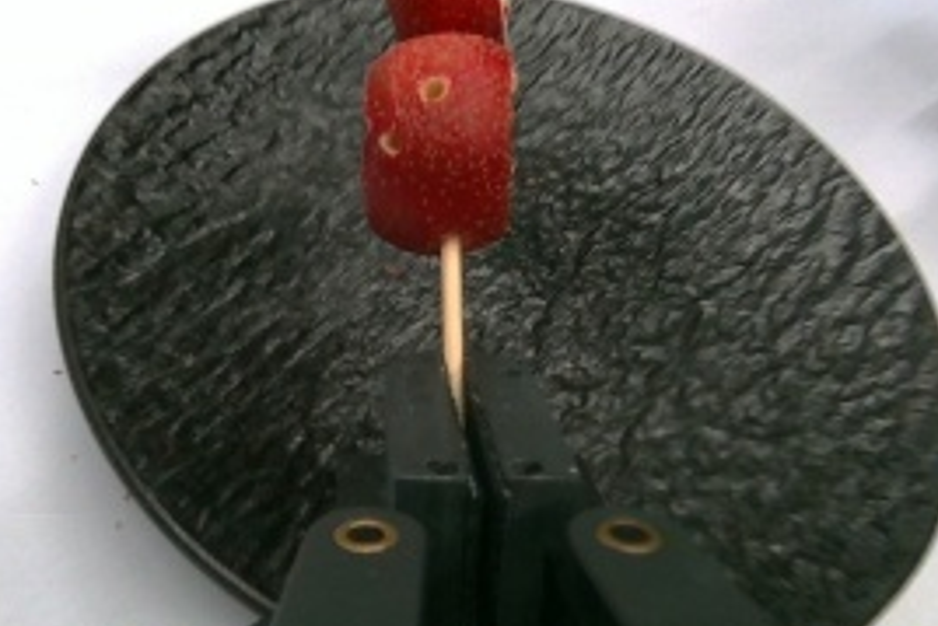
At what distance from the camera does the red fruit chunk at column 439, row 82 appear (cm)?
10.0 centimeters

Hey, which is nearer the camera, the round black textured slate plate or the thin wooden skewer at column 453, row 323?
the thin wooden skewer

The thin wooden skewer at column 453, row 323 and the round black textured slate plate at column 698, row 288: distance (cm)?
11.1 centimeters

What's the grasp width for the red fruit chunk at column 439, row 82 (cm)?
2.0 centimeters

